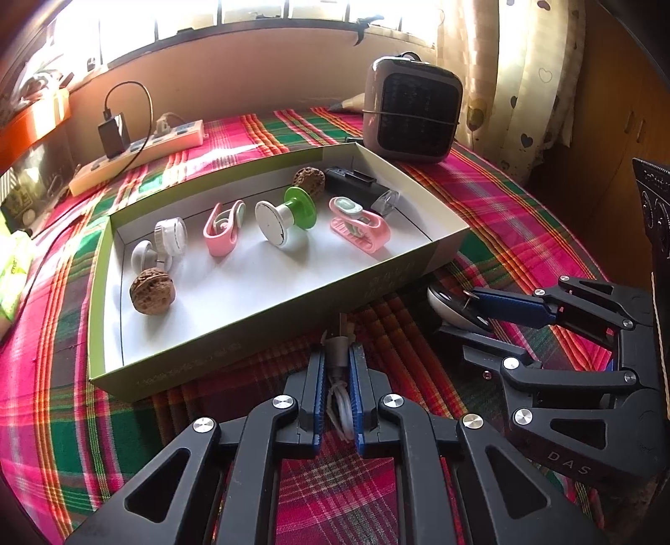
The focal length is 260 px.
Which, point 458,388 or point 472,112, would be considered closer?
point 458,388

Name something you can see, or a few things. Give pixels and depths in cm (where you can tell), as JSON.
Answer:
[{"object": "shallow green box", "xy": [251, 336], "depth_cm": 11.1}, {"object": "white cable", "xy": [344, 411]}, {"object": "small grey plug", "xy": [335, 350], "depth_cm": 11.2}, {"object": "grey fan heater", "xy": [413, 111], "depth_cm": 23.1}, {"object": "power strip", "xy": [138, 155], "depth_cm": 26.4}, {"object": "green-and-white spool", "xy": [289, 216], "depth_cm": 16.4}]

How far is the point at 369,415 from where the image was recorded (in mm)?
72

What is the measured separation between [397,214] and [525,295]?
12.6 cm

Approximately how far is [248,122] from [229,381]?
434 millimetres

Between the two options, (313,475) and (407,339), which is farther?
(407,339)

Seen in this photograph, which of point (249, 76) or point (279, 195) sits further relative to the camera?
point (249, 76)

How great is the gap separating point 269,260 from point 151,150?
12.10 inches

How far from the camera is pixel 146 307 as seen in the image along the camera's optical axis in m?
0.12

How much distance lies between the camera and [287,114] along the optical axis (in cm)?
40.7

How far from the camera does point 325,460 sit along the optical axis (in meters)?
0.10

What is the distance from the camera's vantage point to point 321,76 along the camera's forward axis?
0.43 m

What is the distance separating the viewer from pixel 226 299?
5.80 inches

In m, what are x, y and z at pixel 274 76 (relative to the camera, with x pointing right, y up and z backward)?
(-0.128, 0.440, -0.403)

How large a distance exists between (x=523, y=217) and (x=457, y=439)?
0.978 feet

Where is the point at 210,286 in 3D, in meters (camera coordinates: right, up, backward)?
(-0.080, -0.001, -0.152)

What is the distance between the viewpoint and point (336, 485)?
9.2cm

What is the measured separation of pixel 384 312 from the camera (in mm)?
152
